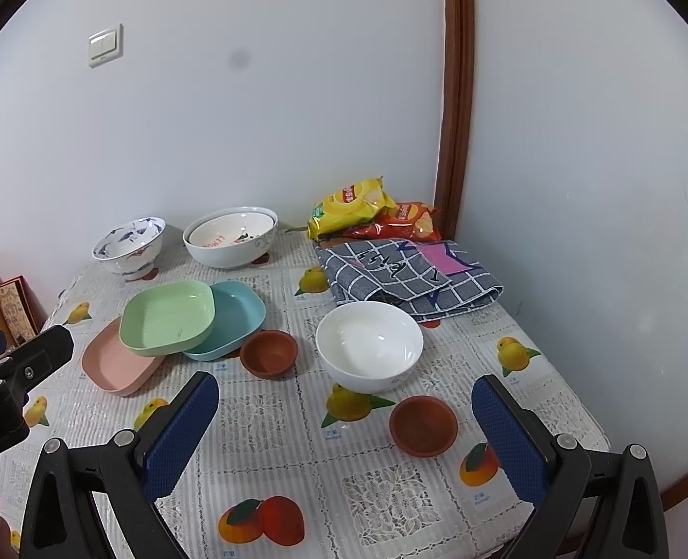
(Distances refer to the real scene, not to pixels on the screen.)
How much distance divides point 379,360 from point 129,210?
642 millimetres

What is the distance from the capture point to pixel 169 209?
599mm

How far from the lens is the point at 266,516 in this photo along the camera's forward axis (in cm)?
20.8

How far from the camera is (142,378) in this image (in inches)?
11.95

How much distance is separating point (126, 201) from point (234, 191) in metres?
0.272

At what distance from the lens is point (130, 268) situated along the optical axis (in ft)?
1.564

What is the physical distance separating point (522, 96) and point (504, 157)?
0.474 ft

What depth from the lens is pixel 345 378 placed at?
11.63 inches

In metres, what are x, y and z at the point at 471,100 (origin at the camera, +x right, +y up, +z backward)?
(0.301, 0.429, -0.577)

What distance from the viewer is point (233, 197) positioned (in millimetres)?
634

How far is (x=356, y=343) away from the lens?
0.380 m

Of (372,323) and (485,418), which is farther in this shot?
(372,323)

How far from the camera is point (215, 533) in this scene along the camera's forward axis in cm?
18.5

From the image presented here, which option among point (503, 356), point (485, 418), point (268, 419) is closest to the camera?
point (485, 418)

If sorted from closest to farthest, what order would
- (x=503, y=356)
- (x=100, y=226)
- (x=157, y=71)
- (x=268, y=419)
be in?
1. (x=268, y=419)
2. (x=503, y=356)
3. (x=157, y=71)
4. (x=100, y=226)

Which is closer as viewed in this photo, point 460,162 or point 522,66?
point 522,66

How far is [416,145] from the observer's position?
0.679 meters

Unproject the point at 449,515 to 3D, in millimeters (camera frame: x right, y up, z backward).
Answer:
(100, -222, -205)

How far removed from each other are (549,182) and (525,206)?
0.084 m

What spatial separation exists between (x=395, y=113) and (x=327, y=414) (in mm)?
642

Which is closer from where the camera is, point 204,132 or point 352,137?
point 204,132

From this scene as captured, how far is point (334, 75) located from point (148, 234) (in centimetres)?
54.5

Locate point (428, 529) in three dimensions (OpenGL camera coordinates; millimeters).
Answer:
(77, -228, -196)
